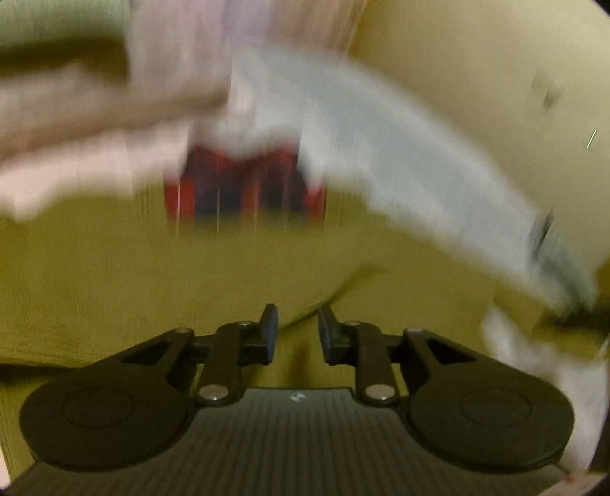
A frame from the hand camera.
- Is pixel column 146, row 311 nearer the camera than pixel column 254, row 304, or is it the reverse?
- Pixel column 146, row 311
- Is pixel column 100, row 208 nearer the camera than pixel column 93, row 260, or is it the reverse?
- Pixel column 93, row 260
- Is pixel column 473, row 102 nearer the camera than pixel column 75, row 116, or is it the reverse?
- Pixel column 75, row 116
- From this vantage point, how far off is pixel column 230, row 298?
- 230mm
